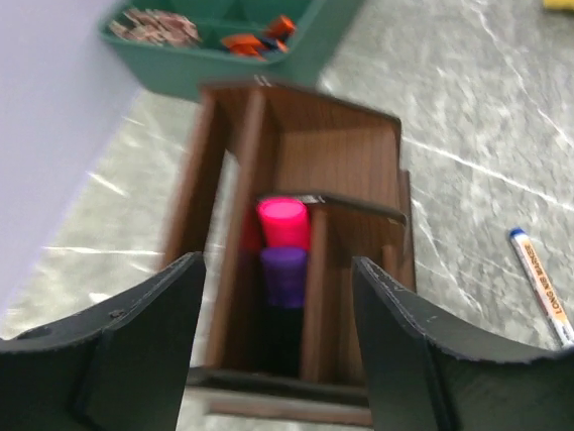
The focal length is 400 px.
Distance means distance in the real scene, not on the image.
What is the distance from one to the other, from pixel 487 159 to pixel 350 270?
0.548 feet

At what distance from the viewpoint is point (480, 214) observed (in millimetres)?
317

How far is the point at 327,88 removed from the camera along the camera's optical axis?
0.425 m

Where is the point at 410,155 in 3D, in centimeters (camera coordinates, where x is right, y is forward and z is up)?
(11.3, 36.0, 5.4)

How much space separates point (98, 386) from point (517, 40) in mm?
478

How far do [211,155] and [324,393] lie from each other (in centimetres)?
15.2

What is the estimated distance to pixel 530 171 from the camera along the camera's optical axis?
12.86 inches

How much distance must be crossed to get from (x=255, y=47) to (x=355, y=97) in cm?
11.3

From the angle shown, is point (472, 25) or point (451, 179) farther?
point (472, 25)

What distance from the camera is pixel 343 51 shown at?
1.471 feet

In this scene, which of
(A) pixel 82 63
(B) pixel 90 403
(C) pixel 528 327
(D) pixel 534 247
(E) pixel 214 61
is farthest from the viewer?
(A) pixel 82 63

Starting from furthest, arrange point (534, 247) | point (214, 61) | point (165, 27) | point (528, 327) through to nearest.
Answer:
point (165, 27)
point (214, 61)
point (534, 247)
point (528, 327)

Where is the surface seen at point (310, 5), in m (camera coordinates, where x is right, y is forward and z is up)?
(0.024, 0.413, 0.221)

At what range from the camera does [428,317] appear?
3.44 inches

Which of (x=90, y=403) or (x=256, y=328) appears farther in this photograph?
(x=256, y=328)

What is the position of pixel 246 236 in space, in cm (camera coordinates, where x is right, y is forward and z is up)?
(-2.1, 21.2, -1.1)

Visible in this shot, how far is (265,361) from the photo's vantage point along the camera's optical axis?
0.220m

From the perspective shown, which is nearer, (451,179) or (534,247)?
(534,247)

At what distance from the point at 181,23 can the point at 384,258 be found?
1.129ft

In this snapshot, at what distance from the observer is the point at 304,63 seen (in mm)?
381

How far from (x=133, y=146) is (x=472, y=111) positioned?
1.168ft

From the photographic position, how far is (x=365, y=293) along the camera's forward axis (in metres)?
0.124

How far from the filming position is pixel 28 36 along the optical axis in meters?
0.361
